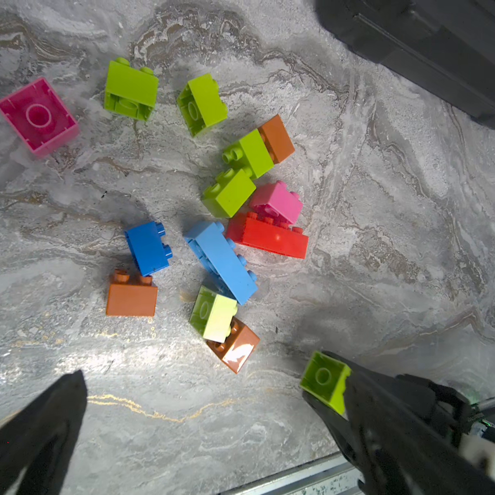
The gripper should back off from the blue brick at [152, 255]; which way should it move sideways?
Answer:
Right.
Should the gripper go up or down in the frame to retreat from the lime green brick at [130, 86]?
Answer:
Down.
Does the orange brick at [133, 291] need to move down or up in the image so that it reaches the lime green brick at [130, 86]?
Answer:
Up.
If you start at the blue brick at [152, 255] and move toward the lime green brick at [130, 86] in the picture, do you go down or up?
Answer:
Up.
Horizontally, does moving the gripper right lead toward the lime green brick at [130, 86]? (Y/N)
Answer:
N.
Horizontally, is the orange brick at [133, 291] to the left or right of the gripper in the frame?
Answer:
Left.
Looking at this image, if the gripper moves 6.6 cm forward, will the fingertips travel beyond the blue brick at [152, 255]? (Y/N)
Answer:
N.
